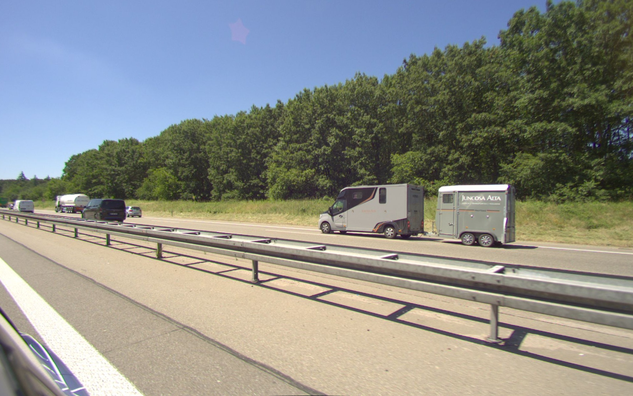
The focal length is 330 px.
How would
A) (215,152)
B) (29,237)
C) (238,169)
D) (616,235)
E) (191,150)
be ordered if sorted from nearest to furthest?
(29,237) < (616,235) < (238,169) < (215,152) < (191,150)

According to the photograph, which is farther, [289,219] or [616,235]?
[289,219]

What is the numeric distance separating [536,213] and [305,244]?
364 inches

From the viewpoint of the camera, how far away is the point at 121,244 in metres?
11.8

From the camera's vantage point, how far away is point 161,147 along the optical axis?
260 ft

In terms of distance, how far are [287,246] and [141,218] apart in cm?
1567

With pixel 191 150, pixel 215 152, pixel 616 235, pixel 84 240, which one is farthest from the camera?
pixel 191 150

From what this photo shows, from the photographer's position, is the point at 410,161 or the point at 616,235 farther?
the point at 410,161

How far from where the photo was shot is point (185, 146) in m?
73.6

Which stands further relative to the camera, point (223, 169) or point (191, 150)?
point (191, 150)

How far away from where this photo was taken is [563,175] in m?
29.0

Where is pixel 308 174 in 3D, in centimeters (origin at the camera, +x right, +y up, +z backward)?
(-40, 307, -4578)

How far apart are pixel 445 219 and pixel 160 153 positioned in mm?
76467

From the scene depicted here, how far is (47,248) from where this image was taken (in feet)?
35.2

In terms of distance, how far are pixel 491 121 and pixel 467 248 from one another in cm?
2740

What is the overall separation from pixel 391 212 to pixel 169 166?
7057cm

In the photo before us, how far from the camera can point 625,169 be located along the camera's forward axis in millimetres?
26411

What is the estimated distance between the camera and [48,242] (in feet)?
40.9

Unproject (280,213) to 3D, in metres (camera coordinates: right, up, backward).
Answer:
(-3.44, -1.79, -35.91)

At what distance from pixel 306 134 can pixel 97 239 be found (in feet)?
142

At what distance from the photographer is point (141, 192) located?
79810mm

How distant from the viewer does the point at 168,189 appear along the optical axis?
74.0 metres

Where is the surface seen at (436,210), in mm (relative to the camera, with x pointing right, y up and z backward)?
(5850, -595, -15464)
